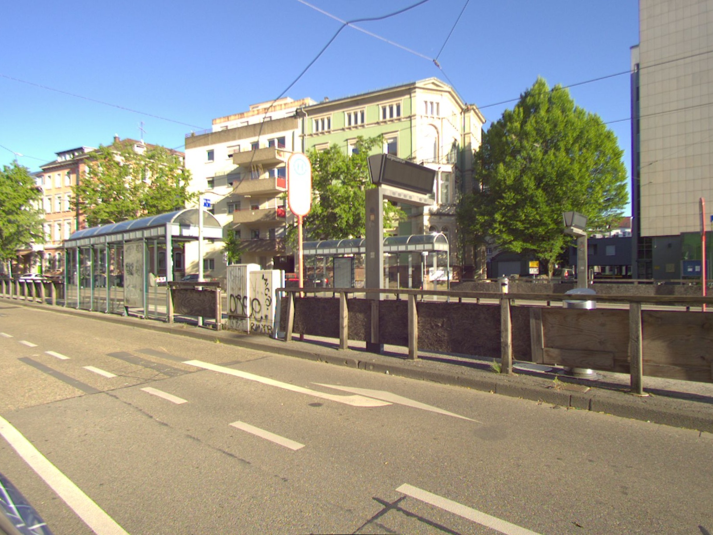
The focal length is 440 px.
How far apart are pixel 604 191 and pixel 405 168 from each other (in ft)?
93.6

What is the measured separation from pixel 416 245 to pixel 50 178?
6161cm

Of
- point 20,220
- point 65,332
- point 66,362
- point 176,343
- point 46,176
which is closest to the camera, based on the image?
point 66,362

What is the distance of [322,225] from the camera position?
3339 cm

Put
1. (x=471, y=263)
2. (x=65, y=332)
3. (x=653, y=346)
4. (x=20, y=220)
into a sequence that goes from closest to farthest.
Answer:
(x=653, y=346), (x=65, y=332), (x=471, y=263), (x=20, y=220)

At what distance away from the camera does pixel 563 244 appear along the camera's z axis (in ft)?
111

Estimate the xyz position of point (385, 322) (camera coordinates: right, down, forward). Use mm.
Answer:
(458, 829, 6952)

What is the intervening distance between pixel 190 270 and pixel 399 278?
24.0 m

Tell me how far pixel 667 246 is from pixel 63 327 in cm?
3780

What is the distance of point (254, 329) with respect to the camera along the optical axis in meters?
9.21

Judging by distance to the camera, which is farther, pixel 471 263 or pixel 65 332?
pixel 471 263

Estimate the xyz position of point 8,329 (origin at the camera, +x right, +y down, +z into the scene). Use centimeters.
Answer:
(-935, 161, 1188)

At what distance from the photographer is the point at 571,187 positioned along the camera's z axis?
29133 mm

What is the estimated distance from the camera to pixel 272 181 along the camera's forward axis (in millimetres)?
40510

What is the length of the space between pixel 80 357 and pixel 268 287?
3.47 metres

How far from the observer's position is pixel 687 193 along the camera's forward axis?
106ft

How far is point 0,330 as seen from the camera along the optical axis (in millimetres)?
11820

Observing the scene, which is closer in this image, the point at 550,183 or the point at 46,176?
the point at 550,183

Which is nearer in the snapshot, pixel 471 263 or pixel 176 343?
pixel 176 343

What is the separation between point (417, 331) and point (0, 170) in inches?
2703

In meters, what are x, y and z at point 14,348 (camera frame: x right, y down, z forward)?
(-6.78, 1.56, 8.76)

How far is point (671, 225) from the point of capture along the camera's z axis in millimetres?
32876

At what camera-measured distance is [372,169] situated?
7400mm
